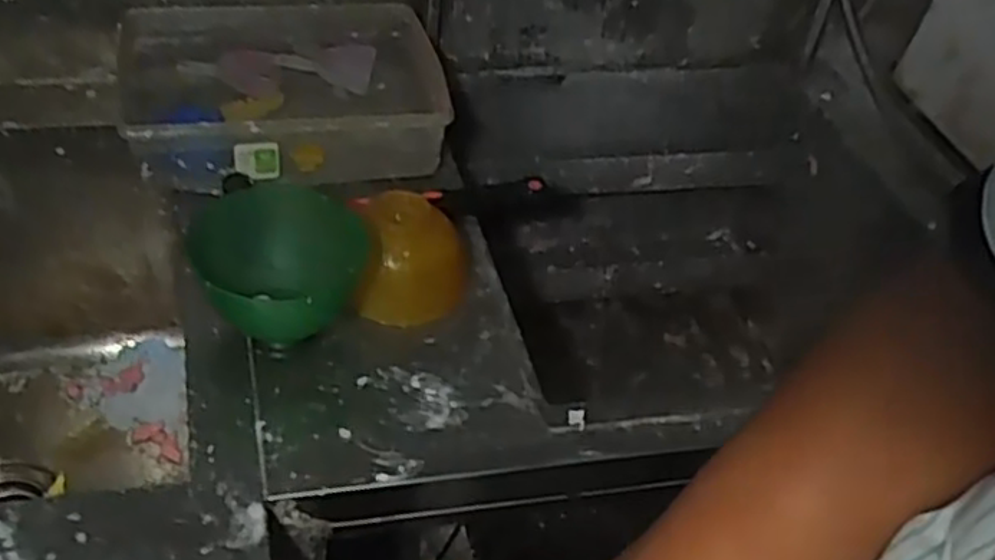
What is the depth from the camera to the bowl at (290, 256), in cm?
64.0
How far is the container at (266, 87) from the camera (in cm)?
81.2
